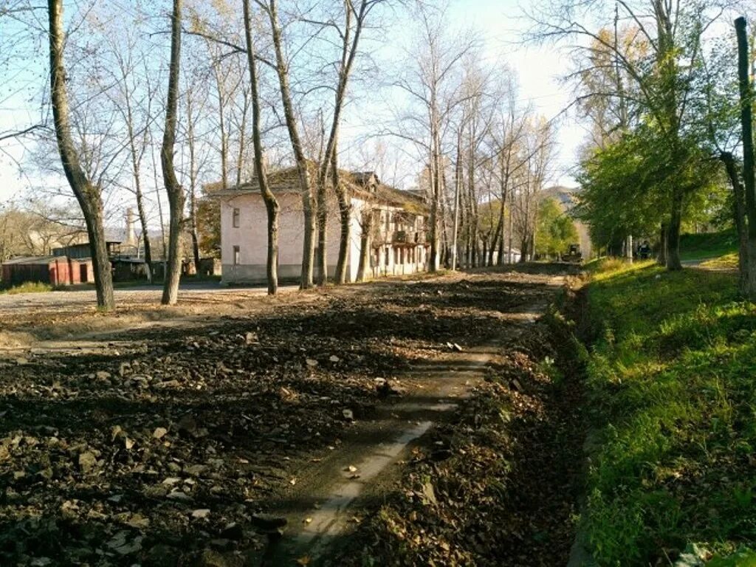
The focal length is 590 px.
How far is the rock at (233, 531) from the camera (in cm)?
393.9
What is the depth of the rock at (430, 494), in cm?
485.5
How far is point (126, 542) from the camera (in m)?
3.63
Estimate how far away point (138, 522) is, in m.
3.90
